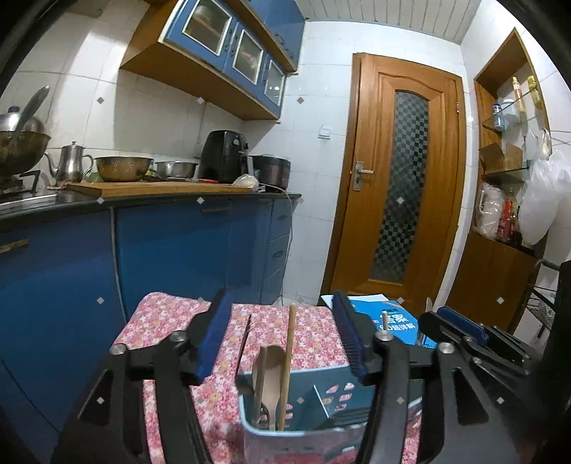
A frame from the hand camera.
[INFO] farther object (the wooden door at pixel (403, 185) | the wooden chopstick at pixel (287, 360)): the wooden door
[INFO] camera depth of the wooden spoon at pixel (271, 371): 138 mm
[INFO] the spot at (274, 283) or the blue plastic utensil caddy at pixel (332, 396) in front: the blue plastic utensil caddy at pixel (332, 396)
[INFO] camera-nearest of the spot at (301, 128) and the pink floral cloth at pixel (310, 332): the pink floral cloth at pixel (310, 332)
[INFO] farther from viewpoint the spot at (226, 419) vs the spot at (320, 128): the spot at (320, 128)
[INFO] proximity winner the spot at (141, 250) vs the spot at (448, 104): the spot at (141, 250)
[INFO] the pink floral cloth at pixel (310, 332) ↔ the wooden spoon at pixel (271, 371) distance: 252 mm
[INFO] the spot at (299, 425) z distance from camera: 173 mm
